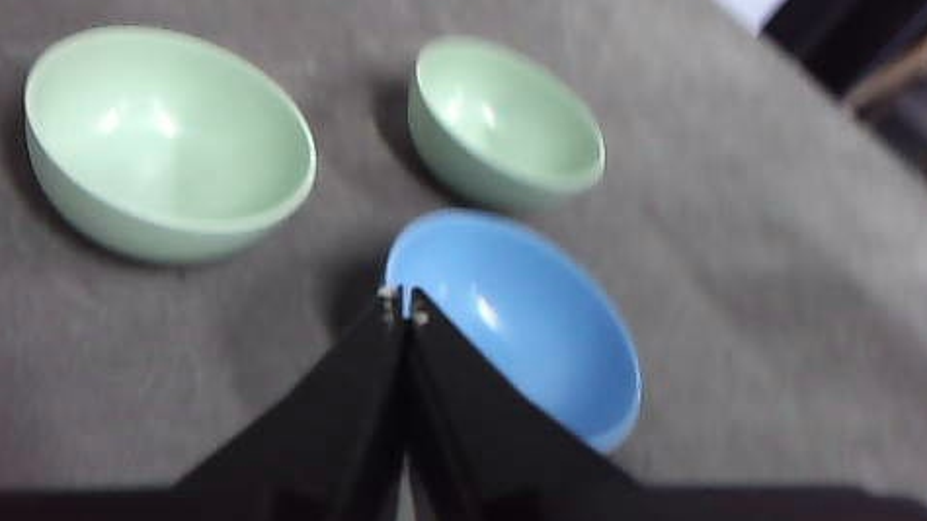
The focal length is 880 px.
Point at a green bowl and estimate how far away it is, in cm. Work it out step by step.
Pixel: (168, 149)
Edges: (28, 145), (313, 145)
Apparent size = 313 - 28 = 285 px
Actual size ~ 13.7 cm
Depth = focal length * actual size / apparent size = 880 * 13.7 / 285 = 42.3 cm
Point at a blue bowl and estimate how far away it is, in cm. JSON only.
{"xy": [533, 313], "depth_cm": 47.5}
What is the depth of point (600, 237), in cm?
61.3
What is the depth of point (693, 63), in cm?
93.0
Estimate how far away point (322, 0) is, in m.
0.68
